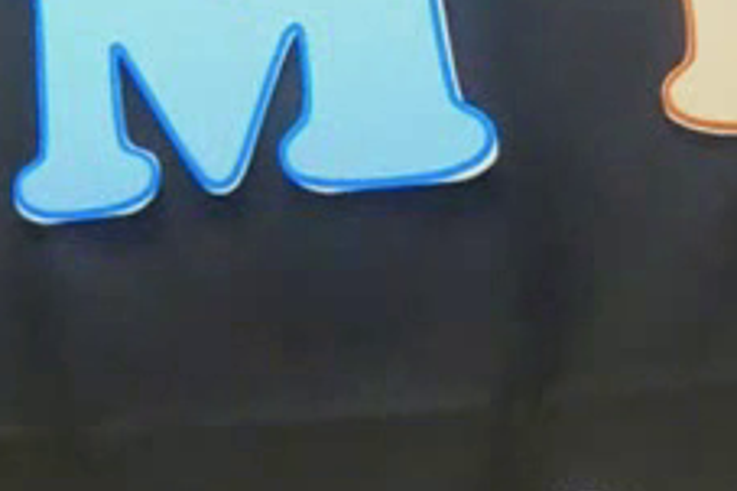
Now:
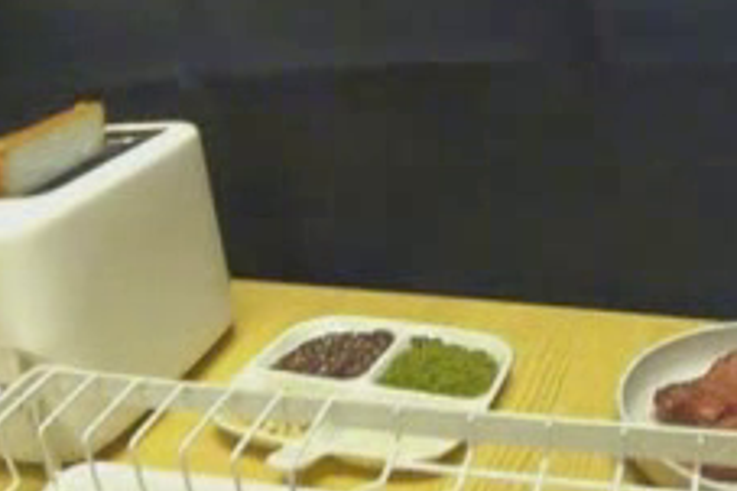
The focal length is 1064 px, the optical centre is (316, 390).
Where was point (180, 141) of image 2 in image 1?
out of view
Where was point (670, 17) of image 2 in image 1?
[131, 380]
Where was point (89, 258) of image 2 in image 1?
out of view
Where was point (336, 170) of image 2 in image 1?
out of view
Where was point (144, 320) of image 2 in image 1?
out of view
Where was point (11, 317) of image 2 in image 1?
out of view
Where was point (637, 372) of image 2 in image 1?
out of view
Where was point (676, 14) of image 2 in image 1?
[137, 376]
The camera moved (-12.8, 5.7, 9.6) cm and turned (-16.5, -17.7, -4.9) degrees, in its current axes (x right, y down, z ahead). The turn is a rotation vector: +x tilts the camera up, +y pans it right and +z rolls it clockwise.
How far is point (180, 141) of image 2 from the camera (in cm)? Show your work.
Same point in image 1: out of view, so can't triangulate
Depth: about 66.9 cm
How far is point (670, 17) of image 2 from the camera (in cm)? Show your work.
Same point in image 1: (131, 380)
Lens distortion: too large to triangulate
Depth: about 65.9 cm
